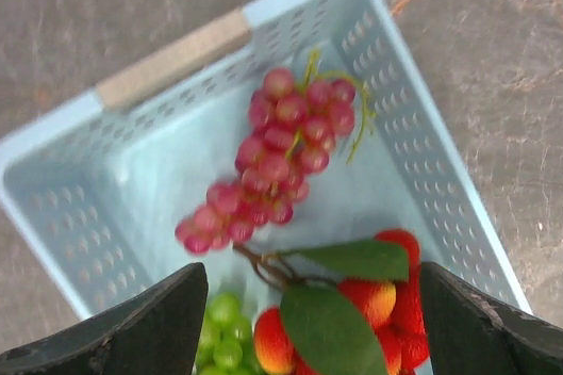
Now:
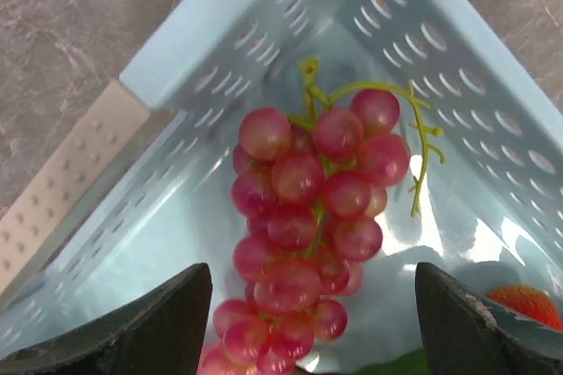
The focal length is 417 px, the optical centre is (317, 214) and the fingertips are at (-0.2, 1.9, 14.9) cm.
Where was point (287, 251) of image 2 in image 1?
[273, 151]
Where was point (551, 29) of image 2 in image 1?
[444, 87]
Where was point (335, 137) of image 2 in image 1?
[319, 94]
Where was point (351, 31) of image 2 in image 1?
[338, 50]
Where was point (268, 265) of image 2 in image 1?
[259, 156]
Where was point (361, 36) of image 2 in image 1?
[342, 54]
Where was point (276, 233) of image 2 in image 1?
[269, 138]
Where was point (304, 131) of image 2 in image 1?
[299, 92]
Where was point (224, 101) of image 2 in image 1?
[265, 56]
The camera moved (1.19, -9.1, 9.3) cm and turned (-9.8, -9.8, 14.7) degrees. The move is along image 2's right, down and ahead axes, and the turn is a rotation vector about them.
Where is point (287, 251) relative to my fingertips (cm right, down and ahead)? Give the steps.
Same point in image 1: (273, 151)
Lens distortion: small
With the camera's turn undone = (273, 151) rotated by (9.8, 9.8, -14.7) degrees = (319, 81)
Shift in y = 81 - 251 = -170 px
Pixels from centre = 81 - 214 = -133 px
Depth = (focal length · move down - pixels from centre · move ahead) / shift = (417 · (-9.1) - (-133) · 9.3) / (-170) = (-3794.7 - (-1236.9)) / (-170) = -2557.8 / (-170) = 15.0 cm
Right of the camera = (x - centre x) · depth / focal length = (287 - 317) · 15.0 / 417 = -1.1 cm
Down from the camera = (y - centre y) · depth / focal length = (251 - 214) · 15.0 / 417 = 1.3 cm
Offset = (right, down, depth) - fingertips = (-1.1, 1.3, 15.0) - (-0.2, 1.9, 14.9) = (-0.9, -0.6, 0.1) cm
Between the fingers? maybe
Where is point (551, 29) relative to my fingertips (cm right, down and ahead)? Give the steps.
Same point in image 1: (444, 87)
Lens distortion: small
With the camera's turn undone = (444, 87) rotated by (9.8, 9.8, -14.7) degrees = (487, -51)
Shift in y = -51 - 29 = -80 px
Pixels from centre = -51 - 214 = -265 px
Depth = (focal length · move down - pixels from centre · move ahead) / shift = (417 · (-9.1) - (-265) · 9.3) / (-80) = (-3794.7 - (-2464.5)) / (-80) = -1330.2 / (-80) = 16.6 cm
Right of the camera ≈ 9.5 cm
Down from the camera ≈ -7.5 cm
Offset = (right, down, depth) - fingertips = (9.5, -7.5, 16.6) - (-0.2, 1.9, 14.9) = (9.7, -9.4, 1.7) cm
Between the fingers? no
